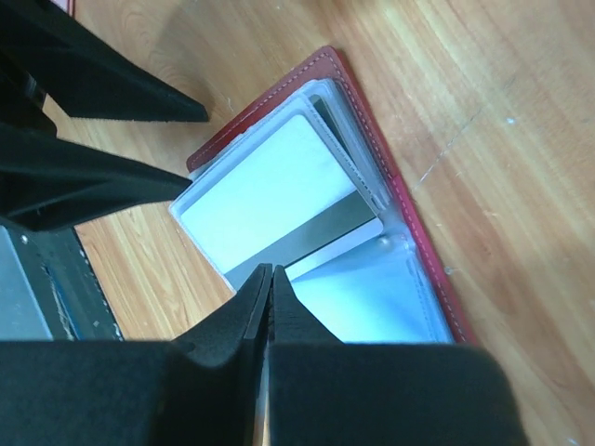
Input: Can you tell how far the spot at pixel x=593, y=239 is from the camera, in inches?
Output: Roughly 4.9 in from the viewpoint.
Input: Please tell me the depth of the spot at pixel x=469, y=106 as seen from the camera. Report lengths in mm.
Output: Estimated at 136 mm.
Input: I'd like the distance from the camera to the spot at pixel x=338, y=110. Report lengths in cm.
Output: It's roughly 15.6 cm from the lens.
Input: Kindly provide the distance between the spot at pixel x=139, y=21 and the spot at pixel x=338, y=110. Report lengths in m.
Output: Around 0.145 m, point to point.
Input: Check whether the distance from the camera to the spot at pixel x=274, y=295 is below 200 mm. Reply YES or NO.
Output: YES
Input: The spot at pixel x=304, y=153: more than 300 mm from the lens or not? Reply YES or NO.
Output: NO
